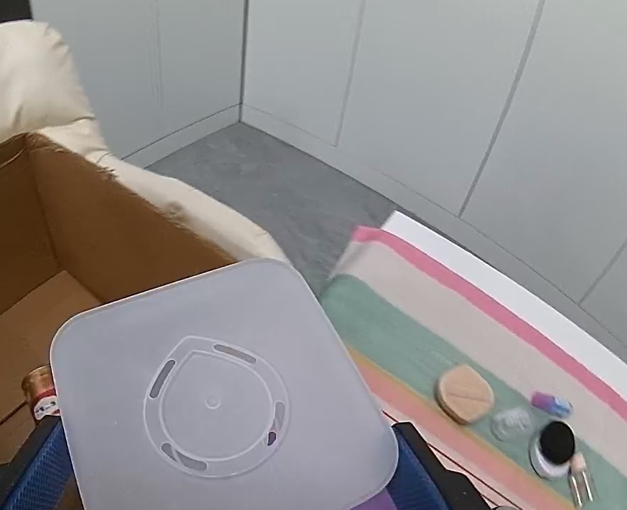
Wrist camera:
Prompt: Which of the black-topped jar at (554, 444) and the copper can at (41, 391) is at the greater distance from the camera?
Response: black-topped jar

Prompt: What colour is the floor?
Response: Grey

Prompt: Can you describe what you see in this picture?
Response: A translucent white square plastic item is close to the camera between blue gripper fingers, with an open cardboard box on the left and a striped cloth with small items on the right.

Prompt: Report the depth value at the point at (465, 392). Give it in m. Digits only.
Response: 0.440

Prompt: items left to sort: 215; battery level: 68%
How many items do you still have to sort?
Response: I still have 215 items to sort.

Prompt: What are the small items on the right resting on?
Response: A striped cloth

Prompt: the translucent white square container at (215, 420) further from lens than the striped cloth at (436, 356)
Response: nope

